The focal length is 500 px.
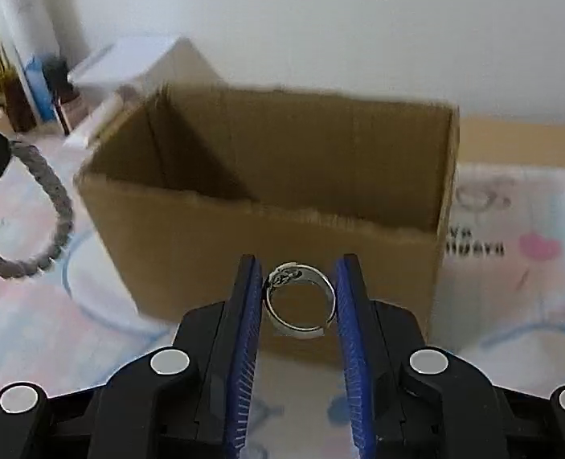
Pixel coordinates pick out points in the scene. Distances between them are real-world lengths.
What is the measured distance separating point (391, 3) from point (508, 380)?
12.45 inches

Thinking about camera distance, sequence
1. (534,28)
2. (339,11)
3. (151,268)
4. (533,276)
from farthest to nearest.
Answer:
(339,11)
(534,28)
(533,276)
(151,268)

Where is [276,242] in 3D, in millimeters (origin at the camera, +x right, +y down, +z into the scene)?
(-2, 5, 204)

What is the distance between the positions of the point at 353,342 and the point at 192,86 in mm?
227

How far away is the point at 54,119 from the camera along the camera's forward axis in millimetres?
532

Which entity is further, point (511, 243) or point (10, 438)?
point (511, 243)

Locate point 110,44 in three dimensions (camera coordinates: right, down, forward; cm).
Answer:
(-18.9, -19.5, 48.8)

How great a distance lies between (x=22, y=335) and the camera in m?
0.307

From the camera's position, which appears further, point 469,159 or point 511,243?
point 469,159

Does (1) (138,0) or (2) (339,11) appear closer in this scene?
(2) (339,11)

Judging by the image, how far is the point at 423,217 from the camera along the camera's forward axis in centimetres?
28.6

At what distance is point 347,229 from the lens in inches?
7.24

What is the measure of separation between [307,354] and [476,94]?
295 mm

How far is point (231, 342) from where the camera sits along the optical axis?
0.091 meters

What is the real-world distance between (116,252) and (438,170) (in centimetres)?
18.1

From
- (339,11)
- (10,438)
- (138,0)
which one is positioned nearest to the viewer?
(10,438)

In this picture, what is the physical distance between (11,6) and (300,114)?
1.275 ft

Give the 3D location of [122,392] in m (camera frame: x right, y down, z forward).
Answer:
(-0.026, 0.028, 0.076)

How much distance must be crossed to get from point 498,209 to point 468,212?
0.023 metres

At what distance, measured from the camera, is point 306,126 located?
272mm

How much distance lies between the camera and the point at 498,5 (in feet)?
1.176

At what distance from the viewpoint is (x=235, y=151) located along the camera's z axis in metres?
0.302

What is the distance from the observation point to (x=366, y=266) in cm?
19.6
